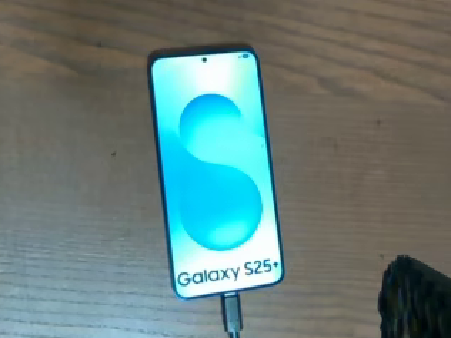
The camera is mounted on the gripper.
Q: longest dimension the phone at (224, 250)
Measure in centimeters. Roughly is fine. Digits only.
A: 16
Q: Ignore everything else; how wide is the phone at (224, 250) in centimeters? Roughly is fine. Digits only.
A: 7
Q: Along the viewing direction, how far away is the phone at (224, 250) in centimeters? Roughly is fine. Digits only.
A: 30
